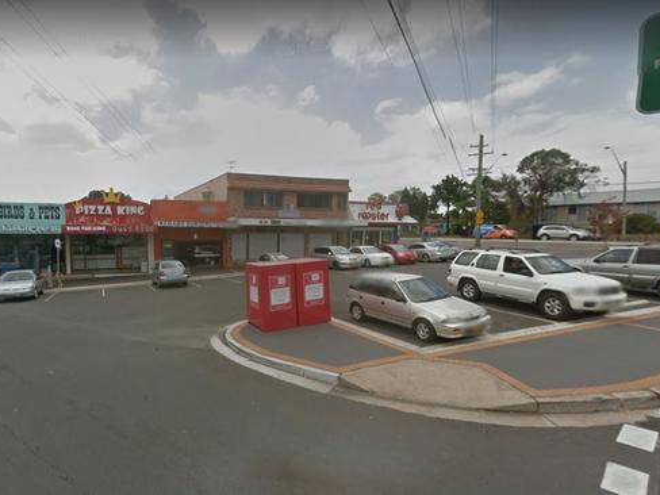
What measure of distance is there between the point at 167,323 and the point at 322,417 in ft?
23.1

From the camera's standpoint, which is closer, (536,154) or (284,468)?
(284,468)

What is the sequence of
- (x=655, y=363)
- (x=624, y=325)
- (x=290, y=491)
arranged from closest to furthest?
(x=290, y=491) → (x=655, y=363) → (x=624, y=325)

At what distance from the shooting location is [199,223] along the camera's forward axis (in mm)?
22809

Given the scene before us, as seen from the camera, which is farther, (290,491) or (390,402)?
(390,402)

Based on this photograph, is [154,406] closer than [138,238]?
Yes

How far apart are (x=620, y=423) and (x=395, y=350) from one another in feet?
10.8

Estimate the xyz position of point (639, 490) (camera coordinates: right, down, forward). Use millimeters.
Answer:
(2622, 2059, 2814)

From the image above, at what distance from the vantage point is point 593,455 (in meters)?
3.32

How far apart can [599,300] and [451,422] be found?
6.61 metres

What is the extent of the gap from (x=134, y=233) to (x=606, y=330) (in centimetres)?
2483

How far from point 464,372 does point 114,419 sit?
4.90m

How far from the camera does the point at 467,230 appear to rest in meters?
54.3

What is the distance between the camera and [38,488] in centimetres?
297

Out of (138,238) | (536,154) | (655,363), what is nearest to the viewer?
(655,363)

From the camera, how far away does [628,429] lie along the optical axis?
3.76 m

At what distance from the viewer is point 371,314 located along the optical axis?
8609 millimetres

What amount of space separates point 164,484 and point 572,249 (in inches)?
1321

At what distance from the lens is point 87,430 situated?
393cm

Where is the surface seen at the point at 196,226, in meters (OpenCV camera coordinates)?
(-9.16, -1.45, 23.09)

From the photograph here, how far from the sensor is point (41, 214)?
20.2 m

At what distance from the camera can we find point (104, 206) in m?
21.2

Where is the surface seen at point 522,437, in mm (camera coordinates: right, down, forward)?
(2119, 2087, 3657)
